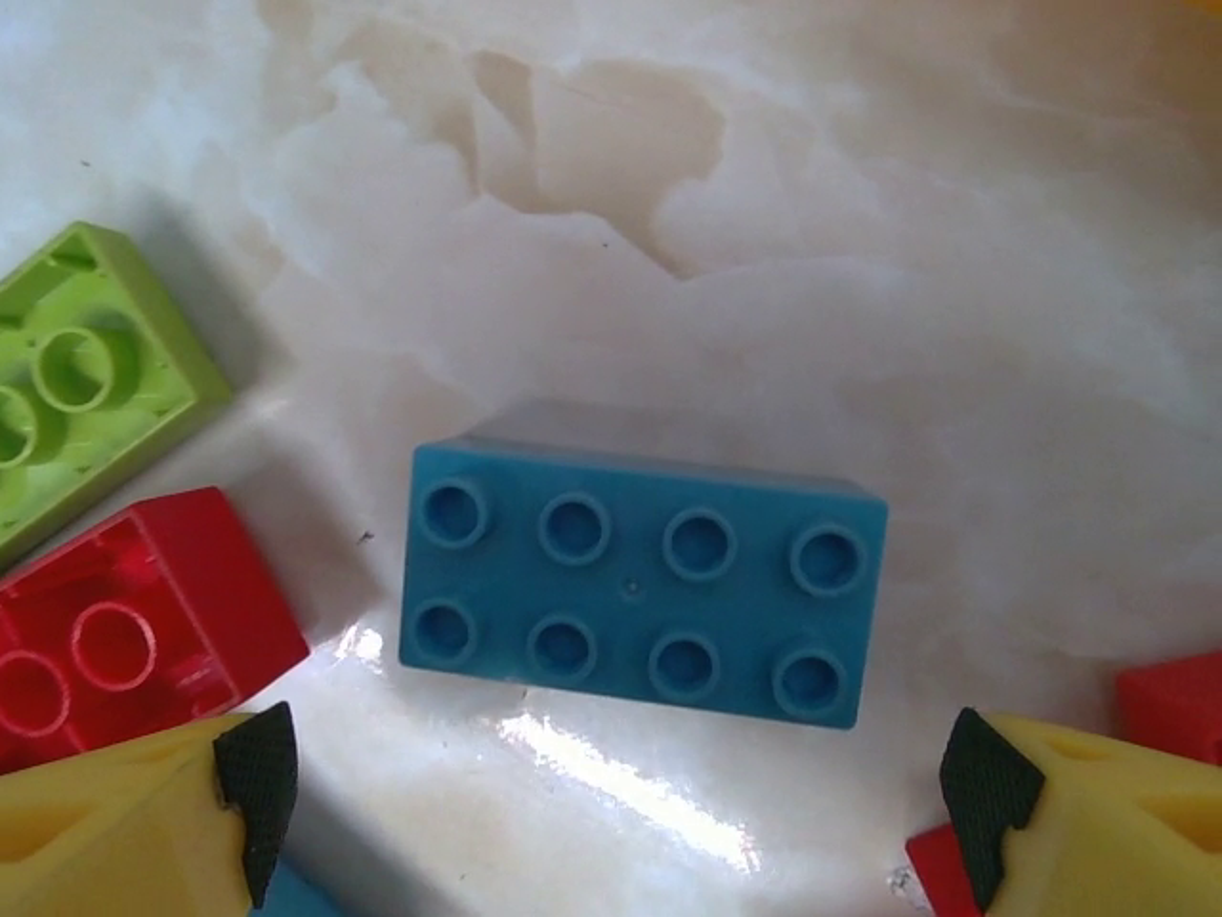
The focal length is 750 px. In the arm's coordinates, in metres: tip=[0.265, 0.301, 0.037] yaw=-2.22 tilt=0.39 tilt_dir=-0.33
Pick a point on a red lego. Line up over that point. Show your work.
Red lego: pixel (125, 631)
Where the gripper would land: (623, 723)
Gap right in the picture ~ -0.073 m
Gap up in the picture ~ 0.011 m
Picture right, in the arm's axes = (cos(yaw), sin(yaw)) = (cos(-2.22), sin(-2.22)) = (-0.605, -0.797)
Picture up, in the arm's axes = (-sin(yaw), cos(yaw)) = (0.797, -0.605)
Move = gap right * picture right + gap up * picture up = -0.073 * (-0.605, -0.797) + 0.011 * (0.797, -0.605) = (0.053, 0.052) m
Target = tip + move = (0.265, 0.301) + (0.053, 0.052) = (0.318, 0.353) m
Length of the move = sqrt(0.053**2 + 0.052**2) = 0.074 m
Already lined up (within 0.02 m)? 0.074 >= 0.02, so no
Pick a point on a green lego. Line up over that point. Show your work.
Green lego: pixel (77, 383)
Where the gripper would land: (623, 723)
Gap right in the picture ~ -0.087 m
Gap up in the picture ~ 0.047 m
Picture right, in the arm's axes = (cos(yaw), sin(yaw)) = (cos(-2.22), sin(-2.22)) = (-0.605, -0.797)
Picture up, in the arm's axes = (-sin(yaw), cos(yaw)) = (0.797, -0.605)
Move = gap right * picture right + gap up * picture up = -0.087 * (-0.605, -0.797) + 0.047 * (0.797, -0.605) = (0.090, 0.041) m
Target = tip + move = (0.265, 0.301) + (0.090, 0.041) = (0.355, 0.342) m
Length of the move = sqrt(0.090**2 + 0.041**2) = 0.099 m
Already lined up (within 0.02 m)? 0.099 >= 0.02, so no
